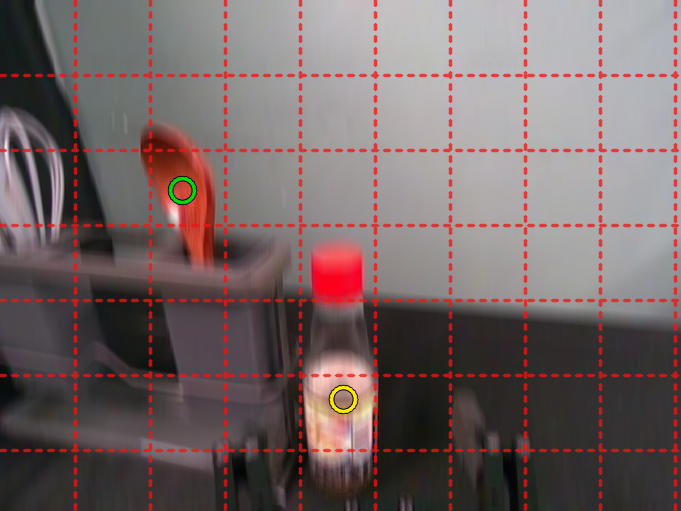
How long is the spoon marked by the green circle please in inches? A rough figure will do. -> approx. 3 inches
